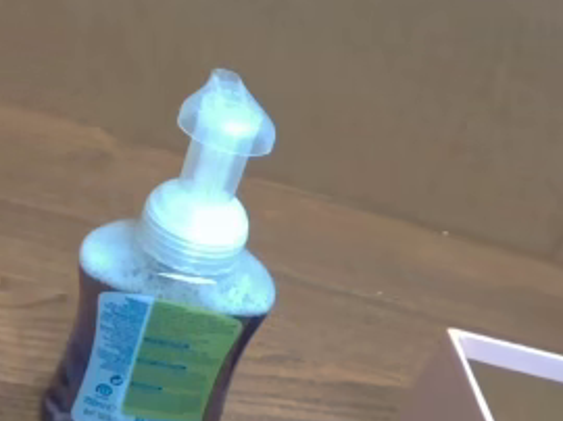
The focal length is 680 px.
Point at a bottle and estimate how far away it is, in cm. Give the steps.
Pixel: (174, 280)
Opposite edges: (92, 232), (270, 308)
Size in pixels = sqrt((270 - 92)**2 + (308 - 232)**2) = 194 px
Real size ~ 7.7 cm
Depth = focal length * real size / size in pixels = 680 * 7.7 / 194 = 27.0 cm
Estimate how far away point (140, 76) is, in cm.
57.4
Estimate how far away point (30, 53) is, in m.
0.567
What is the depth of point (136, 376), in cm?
27.8
